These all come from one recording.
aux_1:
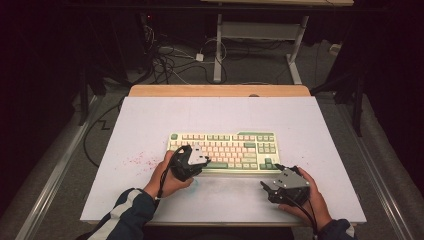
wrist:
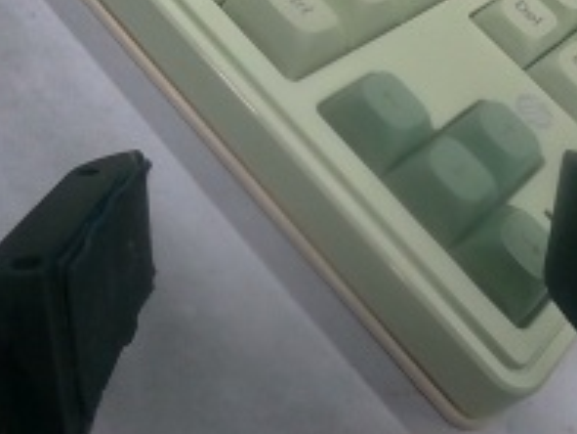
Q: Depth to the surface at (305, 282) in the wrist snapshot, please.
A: 13.1 cm
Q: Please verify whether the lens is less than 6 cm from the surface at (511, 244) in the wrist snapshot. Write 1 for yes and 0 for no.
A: 0
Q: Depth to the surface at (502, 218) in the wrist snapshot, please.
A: 12.0 cm
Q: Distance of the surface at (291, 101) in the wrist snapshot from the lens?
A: 12.4 cm
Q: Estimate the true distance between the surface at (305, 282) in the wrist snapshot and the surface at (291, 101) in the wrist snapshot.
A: 3.7 cm
